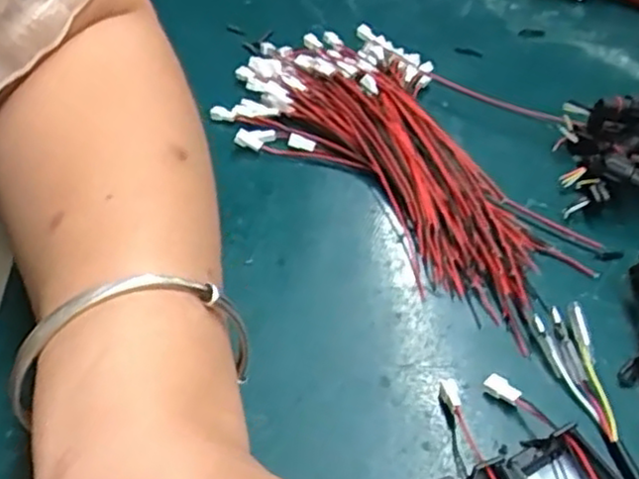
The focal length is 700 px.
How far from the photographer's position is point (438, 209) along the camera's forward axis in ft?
1.018

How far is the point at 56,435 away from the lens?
16.4 cm

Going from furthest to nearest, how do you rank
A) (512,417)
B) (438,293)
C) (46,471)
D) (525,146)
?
(525,146) > (438,293) > (512,417) > (46,471)

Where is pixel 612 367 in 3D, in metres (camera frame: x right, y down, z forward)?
(0.110, 0.048, 0.258)

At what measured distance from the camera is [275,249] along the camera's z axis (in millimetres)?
308

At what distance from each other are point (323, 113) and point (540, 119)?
0.371 feet

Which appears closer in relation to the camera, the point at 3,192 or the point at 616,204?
the point at 3,192

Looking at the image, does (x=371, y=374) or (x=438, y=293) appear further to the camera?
(x=438, y=293)

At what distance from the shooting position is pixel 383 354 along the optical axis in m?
0.268

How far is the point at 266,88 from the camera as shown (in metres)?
0.379

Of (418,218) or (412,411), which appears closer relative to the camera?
(412,411)

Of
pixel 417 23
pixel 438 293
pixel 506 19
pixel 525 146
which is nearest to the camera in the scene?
pixel 438 293

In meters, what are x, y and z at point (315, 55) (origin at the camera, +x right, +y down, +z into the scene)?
(-0.002, -0.103, 0.396)

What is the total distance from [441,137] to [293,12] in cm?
17.3

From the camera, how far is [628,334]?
0.896 feet

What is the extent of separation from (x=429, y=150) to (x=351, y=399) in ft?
0.447

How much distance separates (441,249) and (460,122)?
0.104 meters

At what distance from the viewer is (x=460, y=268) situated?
0.294 meters

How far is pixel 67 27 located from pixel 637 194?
0.244 metres

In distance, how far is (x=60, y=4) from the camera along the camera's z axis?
0.252 meters

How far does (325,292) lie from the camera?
29.2cm

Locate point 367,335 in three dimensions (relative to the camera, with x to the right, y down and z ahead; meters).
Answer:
(0.019, 0.038, 0.275)

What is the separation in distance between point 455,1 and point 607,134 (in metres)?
0.278
